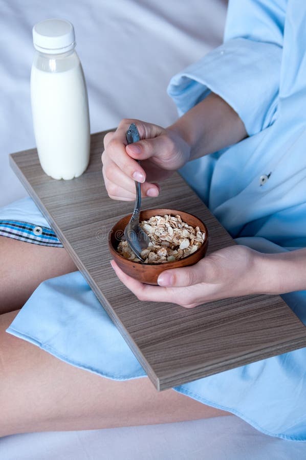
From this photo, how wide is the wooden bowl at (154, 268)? 3.8 in
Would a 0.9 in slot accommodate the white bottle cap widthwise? no
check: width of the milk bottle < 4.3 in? yes
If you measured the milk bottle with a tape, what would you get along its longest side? 7.4 in
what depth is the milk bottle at 39.3 in
